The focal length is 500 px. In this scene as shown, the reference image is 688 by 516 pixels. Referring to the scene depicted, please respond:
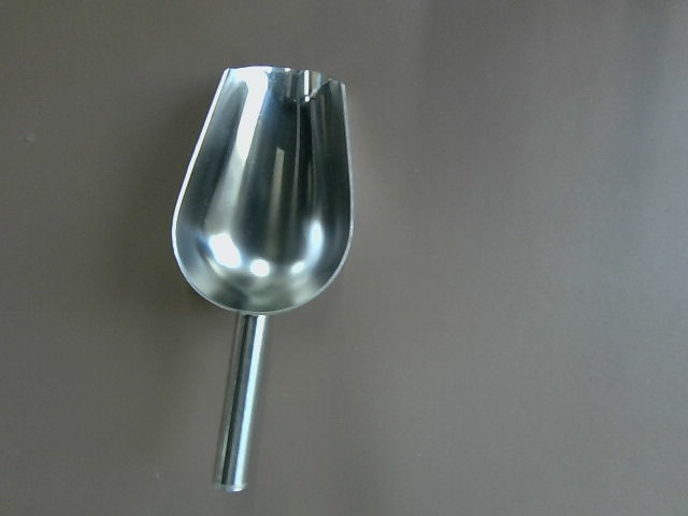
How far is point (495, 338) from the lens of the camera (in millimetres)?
317

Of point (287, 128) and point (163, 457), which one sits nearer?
point (287, 128)

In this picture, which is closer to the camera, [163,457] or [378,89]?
[378,89]

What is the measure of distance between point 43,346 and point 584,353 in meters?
0.353

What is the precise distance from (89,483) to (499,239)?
1.042 ft

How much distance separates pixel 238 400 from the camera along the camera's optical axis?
32.4 cm

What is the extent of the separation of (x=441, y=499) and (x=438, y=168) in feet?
0.705

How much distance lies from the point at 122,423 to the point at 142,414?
15mm

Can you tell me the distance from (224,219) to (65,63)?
0.155m

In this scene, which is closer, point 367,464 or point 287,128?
point 287,128

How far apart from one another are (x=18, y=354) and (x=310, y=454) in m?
0.206

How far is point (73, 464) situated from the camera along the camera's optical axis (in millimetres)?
336

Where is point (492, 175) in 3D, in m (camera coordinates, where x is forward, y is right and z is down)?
(0.310, 0.092, -0.050)

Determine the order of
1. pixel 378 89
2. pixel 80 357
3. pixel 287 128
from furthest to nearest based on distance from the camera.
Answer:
1. pixel 80 357
2. pixel 378 89
3. pixel 287 128

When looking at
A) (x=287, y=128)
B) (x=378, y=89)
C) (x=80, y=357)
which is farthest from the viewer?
(x=80, y=357)

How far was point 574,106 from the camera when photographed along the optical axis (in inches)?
12.00

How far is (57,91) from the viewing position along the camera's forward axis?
1.047ft

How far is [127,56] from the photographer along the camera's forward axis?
0.315 m

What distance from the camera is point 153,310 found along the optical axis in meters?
0.326

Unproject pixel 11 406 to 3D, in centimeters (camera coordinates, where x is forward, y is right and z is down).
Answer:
(33.5, -22.6, 10.2)

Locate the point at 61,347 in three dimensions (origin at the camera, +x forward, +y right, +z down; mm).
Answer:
(330, -189, 61)

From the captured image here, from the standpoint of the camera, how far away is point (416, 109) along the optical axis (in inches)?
12.18

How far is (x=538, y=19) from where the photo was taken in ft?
0.992
